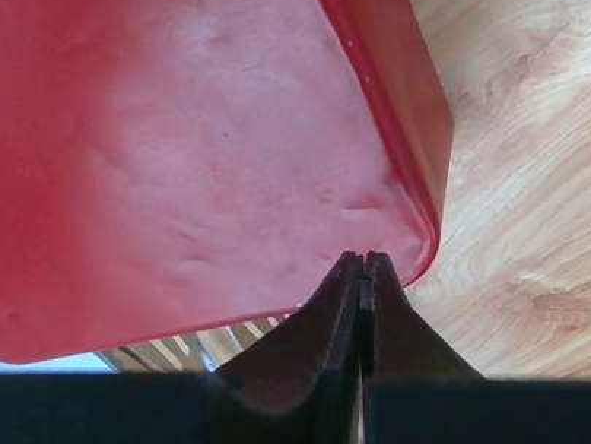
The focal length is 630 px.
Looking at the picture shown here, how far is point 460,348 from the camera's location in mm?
274

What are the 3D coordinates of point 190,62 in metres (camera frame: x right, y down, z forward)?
(-0.024, -0.037, 0.147)

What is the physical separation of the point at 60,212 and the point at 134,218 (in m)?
0.02

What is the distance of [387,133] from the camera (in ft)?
0.48

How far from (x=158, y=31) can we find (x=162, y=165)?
36mm

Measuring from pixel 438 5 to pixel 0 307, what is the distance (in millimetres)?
173

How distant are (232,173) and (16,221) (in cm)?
7.3

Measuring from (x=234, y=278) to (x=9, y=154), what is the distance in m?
0.07

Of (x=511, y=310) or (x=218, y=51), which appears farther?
(x=511, y=310)

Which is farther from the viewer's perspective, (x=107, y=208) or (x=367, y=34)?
(x=107, y=208)

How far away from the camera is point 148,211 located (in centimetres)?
17.8

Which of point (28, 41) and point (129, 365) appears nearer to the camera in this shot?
point (28, 41)

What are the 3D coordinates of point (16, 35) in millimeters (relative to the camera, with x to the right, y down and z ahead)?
(-65, -44, 156)

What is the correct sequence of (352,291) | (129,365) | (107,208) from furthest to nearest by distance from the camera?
1. (129,365)
2. (107,208)
3. (352,291)

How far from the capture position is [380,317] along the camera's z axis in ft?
0.33

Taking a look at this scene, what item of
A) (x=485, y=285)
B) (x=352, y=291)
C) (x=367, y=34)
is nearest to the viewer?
(x=352, y=291)

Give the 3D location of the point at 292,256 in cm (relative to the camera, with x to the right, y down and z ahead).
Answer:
(0.0, 0.9, 17.4)

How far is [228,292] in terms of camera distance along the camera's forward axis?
0.19m

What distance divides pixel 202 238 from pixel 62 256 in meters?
0.05

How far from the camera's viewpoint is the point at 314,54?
0.454ft

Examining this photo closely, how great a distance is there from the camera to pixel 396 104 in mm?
148

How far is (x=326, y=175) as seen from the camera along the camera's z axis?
15.6 centimetres

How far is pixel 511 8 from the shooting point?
18.4 centimetres
